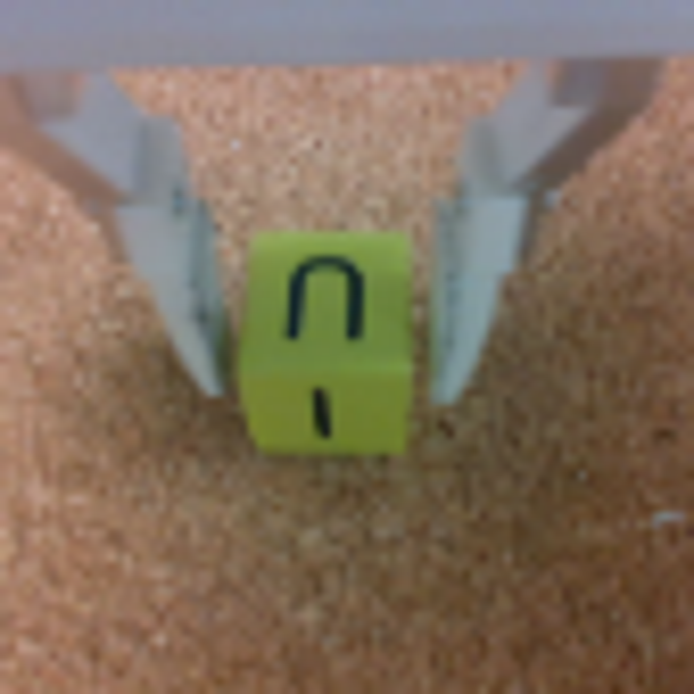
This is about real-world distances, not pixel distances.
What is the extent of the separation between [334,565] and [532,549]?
0.040 meters

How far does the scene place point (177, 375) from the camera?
7.74 inches

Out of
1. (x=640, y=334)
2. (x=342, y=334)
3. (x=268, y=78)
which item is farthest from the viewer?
(x=268, y=78)

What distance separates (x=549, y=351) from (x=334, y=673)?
84 millimetres

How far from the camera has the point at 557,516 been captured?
0.177m

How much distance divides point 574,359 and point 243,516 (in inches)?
3.18

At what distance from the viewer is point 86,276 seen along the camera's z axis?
8.36 inches

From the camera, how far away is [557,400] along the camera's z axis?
19.0 cm

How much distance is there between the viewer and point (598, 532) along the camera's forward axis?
0.573 feet

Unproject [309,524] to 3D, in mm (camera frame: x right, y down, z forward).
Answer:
(-9, 36, 178)

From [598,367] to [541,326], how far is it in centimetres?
1.6

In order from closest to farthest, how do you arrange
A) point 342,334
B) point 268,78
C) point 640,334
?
point 342,334 < point 640,334 < point 268,78

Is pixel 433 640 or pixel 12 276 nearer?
pixel 433 640

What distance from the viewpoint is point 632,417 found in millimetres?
188

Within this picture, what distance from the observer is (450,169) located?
224mm

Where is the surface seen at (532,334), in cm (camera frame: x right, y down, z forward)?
(4.1, -0.3, 20.0)

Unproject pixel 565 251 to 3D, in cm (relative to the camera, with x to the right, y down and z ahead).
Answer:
(5.1, -2.3, 21.2)

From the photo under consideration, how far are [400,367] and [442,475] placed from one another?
3.4 cm

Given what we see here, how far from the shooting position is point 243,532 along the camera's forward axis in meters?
0.177

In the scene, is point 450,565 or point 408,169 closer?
point 450,565

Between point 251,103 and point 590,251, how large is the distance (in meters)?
0.100

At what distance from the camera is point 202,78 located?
0.245 metres
